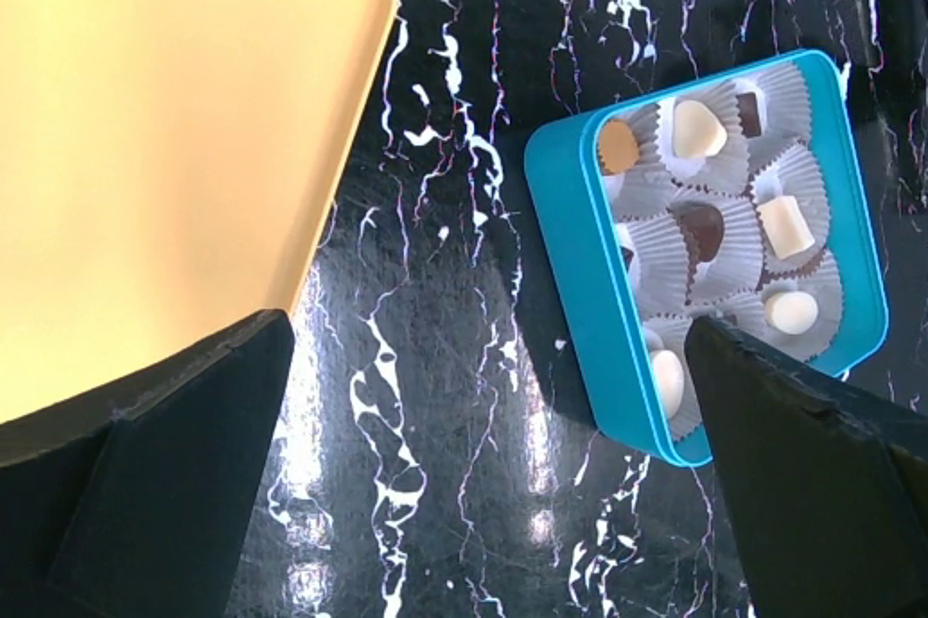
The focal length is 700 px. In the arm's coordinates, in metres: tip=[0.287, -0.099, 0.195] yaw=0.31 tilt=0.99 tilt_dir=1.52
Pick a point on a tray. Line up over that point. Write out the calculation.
Tray: pixel (155, 22)
Where the gripper would land: (302, 294)
Error right in the picture ≈ -0.060 m
Error up in the picture ≈ 0.111 m
Picture right, in the arm's axes = (cos(yaw), sin(yaw)) = (cos(0.31), sin(0.31)) = (0.952, 0.305)
Picture up, in the arm's axes = (-sin(yaw), cos(yaw)) = (-0.305, 0.952)
Move = error right · picture right + error up · picture up = -0.060 · (0.952, 0.305) + 0.111 · (-0.305, 0.952) = (-0.091, 0.087) m
Target = tip + move = (0.287, -0.099) + (-0.091, 0.087) = (0.196, -0.012) m
Distance to move = √((-0.091)² + 0.087²) = 0.126 m
Already lined up (within 0.02 m)? 0.126 ≥ 0.02, so no
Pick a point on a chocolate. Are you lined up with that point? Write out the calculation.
Chocolate: pixel (700, 223)
Where the gripper would land: (302, 294)
Error right in the picture ≈ 0.215 m
Error up in the picture ≈ 0.037 m
Picture right, in the arm's axes = (cos(yaw), sin(yaw)) = (cos(0.31), sin(0.31)) = (0.952, 0.305)
Picture up, in the arm's axes = (-sin(yaw), cos(yaw)) = (-0.305, 0.952)
Move = error right · picture right + error up · picture up = 0.215 · (0.952, 0.305) + 0.037 · (-0.305, 0.952) = (0.193, 0.101) m
Target = tip + move = (0.287, -0.099) + (0.193, 0.101) = (0.480, 0.002) m
Distance to move = √(0.193² + 0.101²) = 0.218 m
Lined up (within 0.02 m)? 0.218 ≥ 0.02, so no
